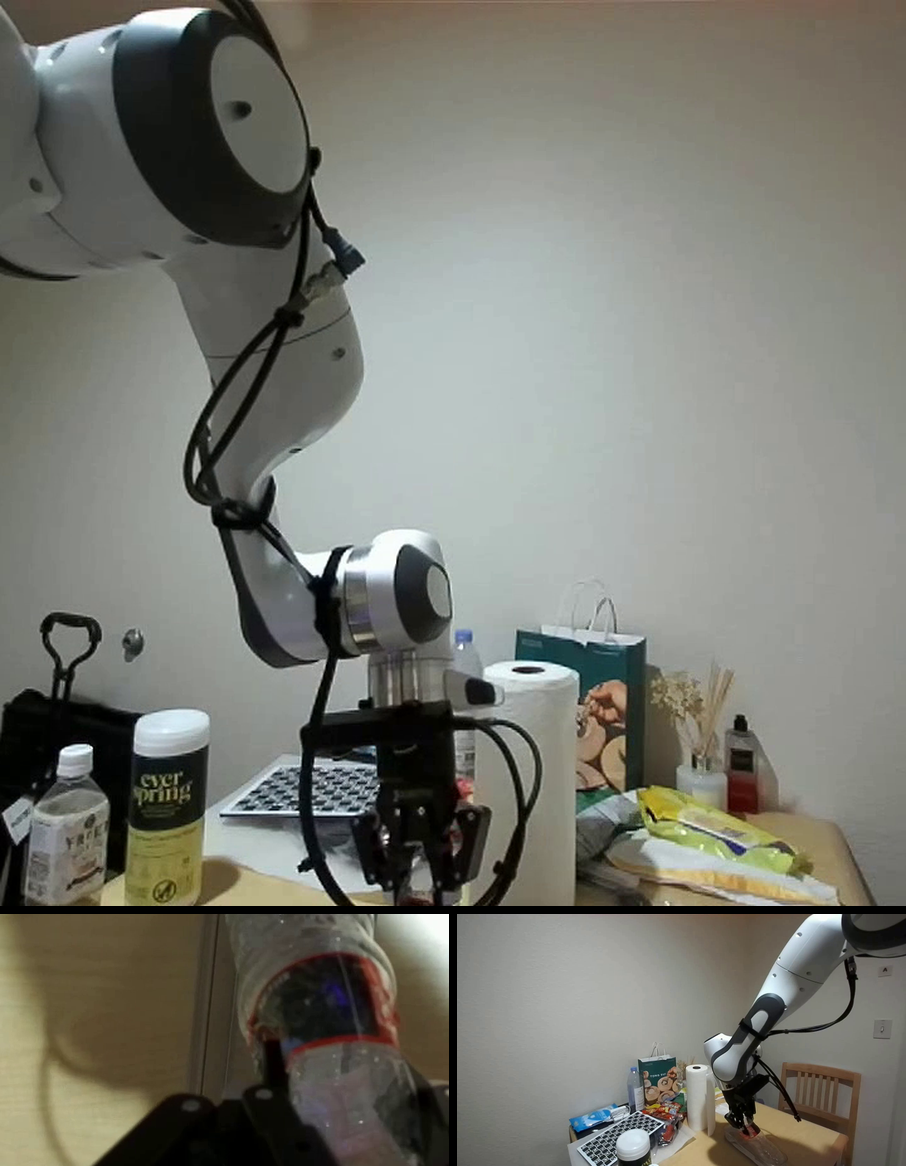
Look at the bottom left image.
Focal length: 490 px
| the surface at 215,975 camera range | 293 millimetres |
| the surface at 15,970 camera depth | 331 millimetres |
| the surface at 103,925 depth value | 309 millimetres |
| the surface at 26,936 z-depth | 325 millimetres |
